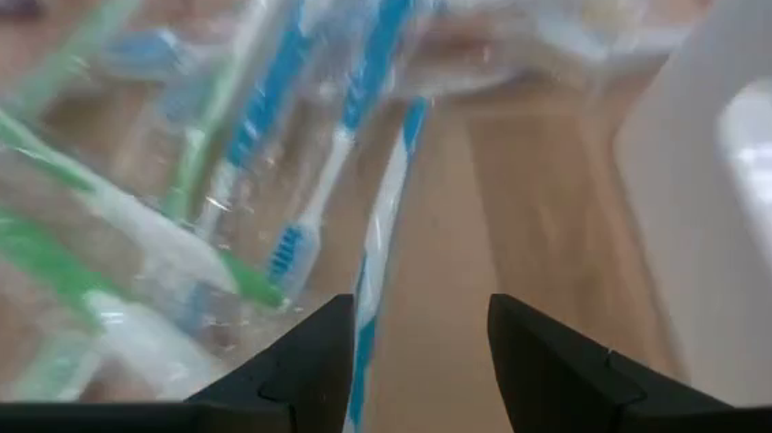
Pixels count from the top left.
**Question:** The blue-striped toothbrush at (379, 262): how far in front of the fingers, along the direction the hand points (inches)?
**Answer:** 1.7

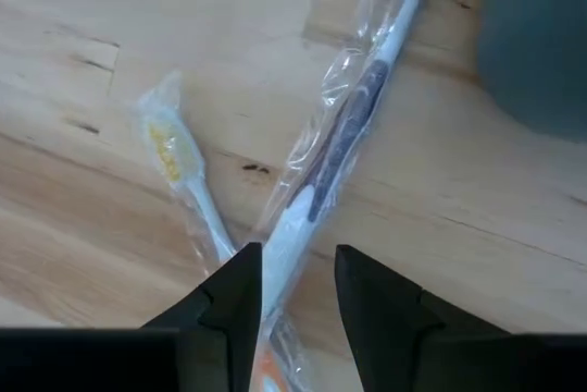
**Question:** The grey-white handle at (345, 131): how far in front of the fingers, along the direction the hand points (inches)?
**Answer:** 1.5

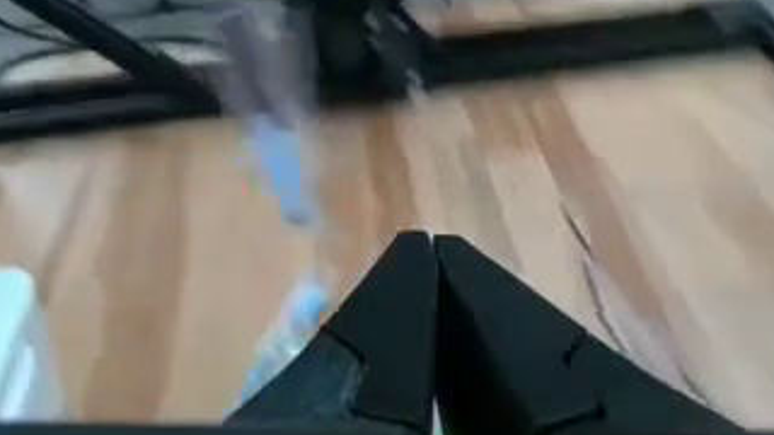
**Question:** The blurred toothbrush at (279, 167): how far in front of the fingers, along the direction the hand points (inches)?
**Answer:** 5.1

